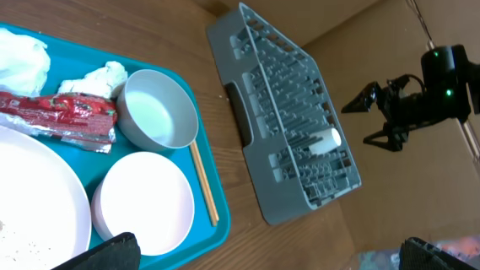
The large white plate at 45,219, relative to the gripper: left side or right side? Left
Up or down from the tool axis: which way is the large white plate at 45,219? Down
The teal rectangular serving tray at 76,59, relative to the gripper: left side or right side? Left
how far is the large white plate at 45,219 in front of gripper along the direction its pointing 131 mm
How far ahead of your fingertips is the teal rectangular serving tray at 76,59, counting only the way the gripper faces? 290 mm
